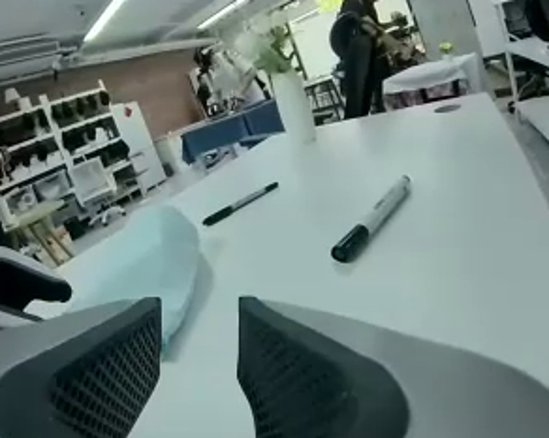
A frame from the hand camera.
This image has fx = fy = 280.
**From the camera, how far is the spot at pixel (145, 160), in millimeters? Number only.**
4204

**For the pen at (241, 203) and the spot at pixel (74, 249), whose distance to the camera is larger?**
spot at pixel (74, 249)

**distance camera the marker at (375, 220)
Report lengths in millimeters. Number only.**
279

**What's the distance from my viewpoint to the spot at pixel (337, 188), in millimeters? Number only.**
401

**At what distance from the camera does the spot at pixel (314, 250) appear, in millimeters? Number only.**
290

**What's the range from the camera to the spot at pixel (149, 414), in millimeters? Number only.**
163

